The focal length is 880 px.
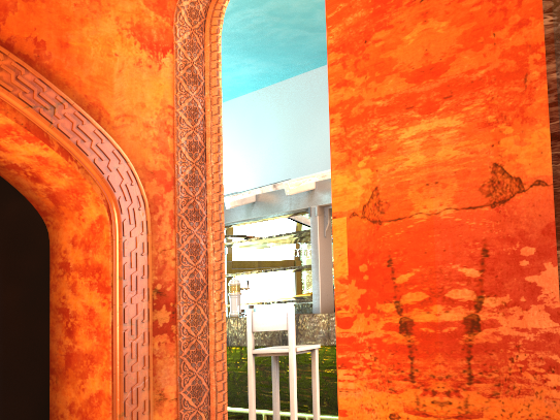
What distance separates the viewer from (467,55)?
9.25 ft

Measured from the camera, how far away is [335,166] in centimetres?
337

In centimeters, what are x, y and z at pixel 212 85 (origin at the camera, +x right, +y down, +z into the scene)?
(-39, -76, 553)

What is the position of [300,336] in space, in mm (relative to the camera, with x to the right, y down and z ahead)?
(262, 1282, 9007)

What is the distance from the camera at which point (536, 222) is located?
2555 mm

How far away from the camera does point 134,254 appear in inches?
204

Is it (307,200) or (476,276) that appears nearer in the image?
(476,276)

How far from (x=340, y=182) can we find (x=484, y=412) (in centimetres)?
107

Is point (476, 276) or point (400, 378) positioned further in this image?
point (400, 378)

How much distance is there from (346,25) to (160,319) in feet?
8.16

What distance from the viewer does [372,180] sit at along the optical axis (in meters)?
3.19

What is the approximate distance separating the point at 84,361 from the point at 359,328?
255cm

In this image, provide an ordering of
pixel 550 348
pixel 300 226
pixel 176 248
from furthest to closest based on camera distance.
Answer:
1. pixel 300 226
2. pixel 176 248
3. pixel 550 348

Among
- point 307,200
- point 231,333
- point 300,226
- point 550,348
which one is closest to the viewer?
point 550,348

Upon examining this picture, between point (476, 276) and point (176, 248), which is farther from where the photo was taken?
point (176, 248)

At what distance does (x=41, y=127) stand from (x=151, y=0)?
3.39 ft

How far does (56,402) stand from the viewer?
18.4 ft

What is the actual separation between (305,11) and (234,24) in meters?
0.87

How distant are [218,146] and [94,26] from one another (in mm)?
966

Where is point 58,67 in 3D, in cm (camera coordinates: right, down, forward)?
(-117, -77, 508)

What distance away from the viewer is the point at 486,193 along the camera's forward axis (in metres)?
2.73

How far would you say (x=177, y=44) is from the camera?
5484 mm

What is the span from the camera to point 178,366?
528cm
